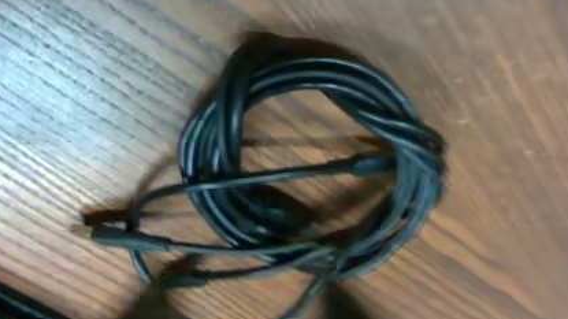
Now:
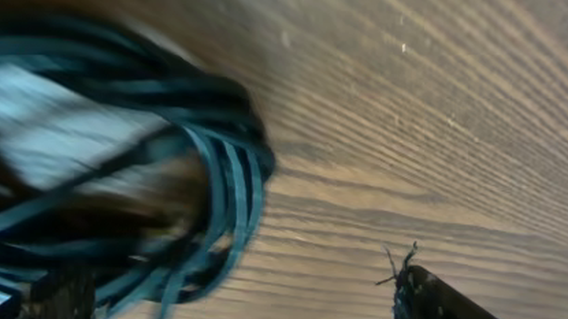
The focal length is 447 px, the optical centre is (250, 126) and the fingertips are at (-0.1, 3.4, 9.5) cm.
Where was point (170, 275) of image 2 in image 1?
[338, 251]
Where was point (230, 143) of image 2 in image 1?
[430, 174]
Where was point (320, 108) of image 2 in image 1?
[457, 174]
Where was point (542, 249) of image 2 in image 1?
out of view
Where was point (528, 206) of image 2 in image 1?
[556, 297]
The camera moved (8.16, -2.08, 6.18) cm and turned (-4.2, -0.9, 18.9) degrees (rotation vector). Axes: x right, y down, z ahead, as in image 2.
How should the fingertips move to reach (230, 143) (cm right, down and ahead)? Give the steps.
In image 1: (430, 174)
Lens distortion: small
Corrected for the turn = (430, 174) rotated by (4.2, 0.9, -18.9) degrees = (439, 80)
Shift in x = 439 - 230 = 209 px
Pixels from centre = 439 - 250 = 189 px
Depth = (focal length * move right - pixels from centre * move ahead) / shift = (447 * 8.16 - 189 * 6.18) / 209 = (3647.52 - 1168.02) / 209 = 2479.5 / 209 = 11.9 cm
Right of the camera = (x - centre x) * depth / focal length = (230 - 250) * 11.9 / 447 = -0.5 cm
Down from the camera = (y - centre y) * depth / focal length = (143 - 126) * 11.9 / 447 = 0.5 cm
Offset = (right, down, depth) - fingertips = (-0.5, 0.5, 11.9) - (-0.1, 3.4, 9.5) = (-0.4, -2.9, 2.4) cm
If I closed now, would that point be between the fingertips? no
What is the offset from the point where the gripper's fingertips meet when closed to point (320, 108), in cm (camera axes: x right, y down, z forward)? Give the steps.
In image 1: (457, 174)
Lens distortion: small
Corrected for the turn = (457, 174) rotated by (4.2, 0.9, -18.9) degrees = (465, 71)
Shift in x = 465 - 320 = 145 px
Pixels from centre = 465 - 250 = 215 px
Depth = (focal length * move right - pixels from centre * move ahead) / shift = (447 * 8.16 - 215 * 6.18) / 145 = (3647.52 - 1328.7) / 145 = 2318.82 / 145 = 16.0 cm
Right of the camera = (x - centre x) * depth / focal length = (320 - 250) * 16.0 / 447 = 2.5 cm
Down from the camera = (y - centre y) * depth / focal length = (108 - 126) * 16.0 / 447 = -0.6 cm
Offset = (right, down, depth) - fingertips = (2.5, -0.6, 16.0) - (-0.1, 3.4, 9.5) = (2.6, -4.0, 6.5) cm
If I closed now, would that point be between the fingertips? no
